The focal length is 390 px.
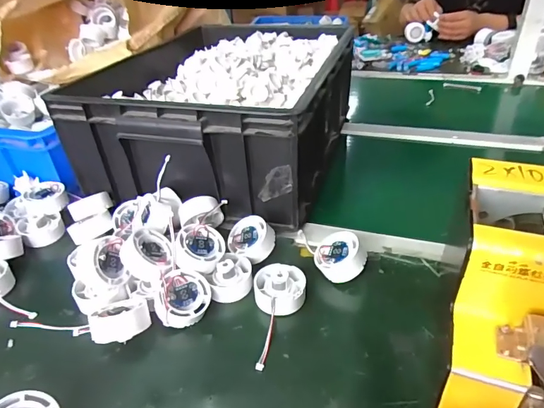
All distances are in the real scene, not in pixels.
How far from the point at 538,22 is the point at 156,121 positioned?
86.5cm

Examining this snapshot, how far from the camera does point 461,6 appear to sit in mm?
1406

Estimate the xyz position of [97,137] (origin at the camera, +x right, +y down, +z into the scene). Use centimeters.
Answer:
(-23.0, -8.8, 51.9)

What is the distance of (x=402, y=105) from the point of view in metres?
1.017

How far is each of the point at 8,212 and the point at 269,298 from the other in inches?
16.03

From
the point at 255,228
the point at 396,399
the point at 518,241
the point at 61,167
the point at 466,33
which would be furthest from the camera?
the point at 466,33

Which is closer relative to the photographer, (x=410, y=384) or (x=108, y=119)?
(x=410, y=384)

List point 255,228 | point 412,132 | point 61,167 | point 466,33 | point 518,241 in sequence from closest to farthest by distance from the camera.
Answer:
point 518,241
point 255,228
point 61,167
point 412,132
point 466,33

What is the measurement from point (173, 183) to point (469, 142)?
526 millimetres

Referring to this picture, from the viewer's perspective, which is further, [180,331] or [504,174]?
[180,331]

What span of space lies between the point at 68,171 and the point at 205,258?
11.34 inches

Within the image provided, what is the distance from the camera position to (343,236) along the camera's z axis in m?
0.451

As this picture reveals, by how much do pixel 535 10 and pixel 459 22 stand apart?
362 mm

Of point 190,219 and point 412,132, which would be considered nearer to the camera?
point 190,219

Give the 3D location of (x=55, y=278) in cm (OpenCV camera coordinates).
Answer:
(-29.2, 10.0, 53.4)

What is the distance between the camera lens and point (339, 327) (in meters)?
0.394

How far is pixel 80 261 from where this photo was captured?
0.439 m

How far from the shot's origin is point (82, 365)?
0.373m

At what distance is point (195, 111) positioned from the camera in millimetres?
448

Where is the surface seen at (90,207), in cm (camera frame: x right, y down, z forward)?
(-24.9, 0.4, 54.3)

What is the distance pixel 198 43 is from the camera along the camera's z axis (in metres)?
0.837

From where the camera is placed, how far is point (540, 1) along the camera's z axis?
833mm

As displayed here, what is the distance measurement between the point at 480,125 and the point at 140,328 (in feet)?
3.151
